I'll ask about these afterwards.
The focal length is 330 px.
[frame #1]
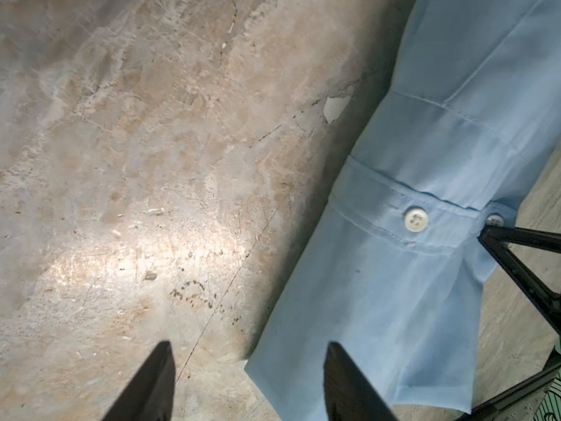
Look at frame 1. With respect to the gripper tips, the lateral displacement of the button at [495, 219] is 0.196 metres right.
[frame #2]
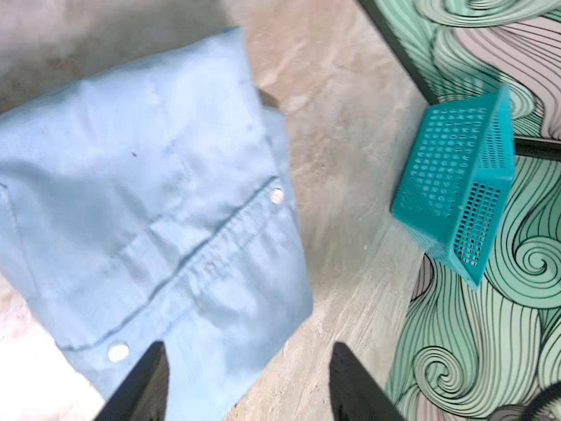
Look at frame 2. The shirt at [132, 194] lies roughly 0.129 metres from the fingertips.
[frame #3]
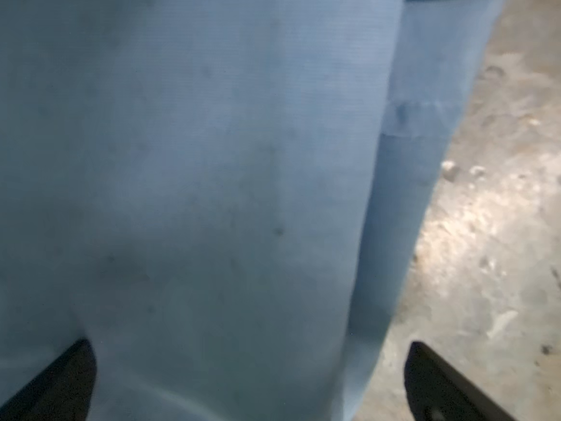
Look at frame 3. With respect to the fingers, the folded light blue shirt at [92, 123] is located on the left.
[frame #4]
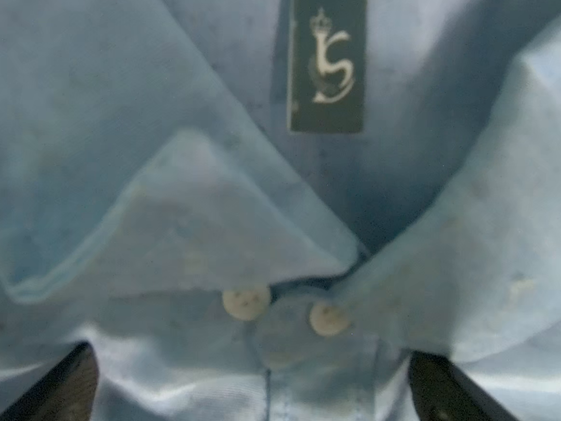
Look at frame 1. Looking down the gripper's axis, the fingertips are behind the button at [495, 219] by 0.146 metres.
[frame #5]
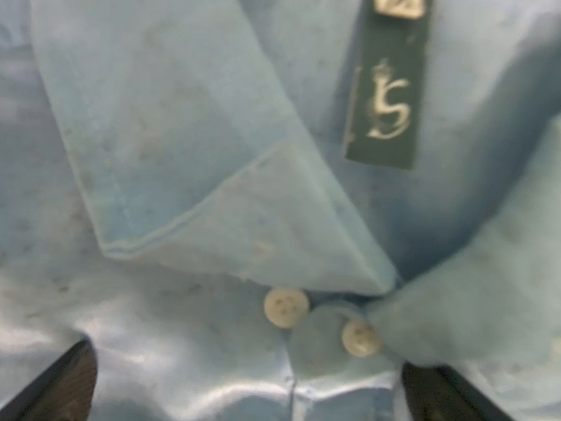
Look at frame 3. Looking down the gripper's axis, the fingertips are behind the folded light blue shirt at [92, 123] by 0.015 metres.
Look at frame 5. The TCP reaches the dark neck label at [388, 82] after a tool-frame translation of 0.034 metres right, 0.070 metres up and 0.016 metres forward.
